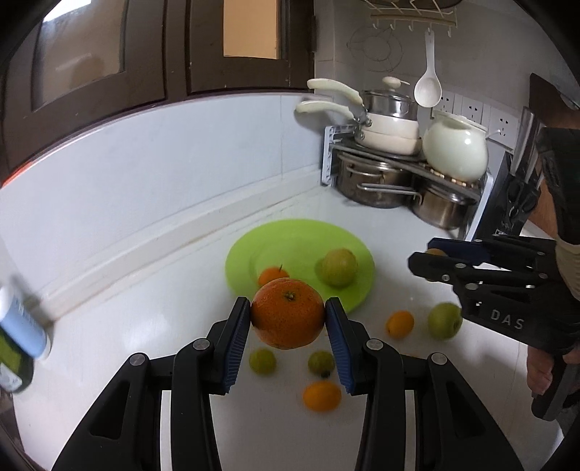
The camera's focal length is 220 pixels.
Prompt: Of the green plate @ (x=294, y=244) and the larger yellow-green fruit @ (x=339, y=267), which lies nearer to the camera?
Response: the larger yellow-green fruit

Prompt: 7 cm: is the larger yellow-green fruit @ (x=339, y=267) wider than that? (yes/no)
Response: no

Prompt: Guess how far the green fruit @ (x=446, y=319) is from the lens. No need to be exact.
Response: 21 cm

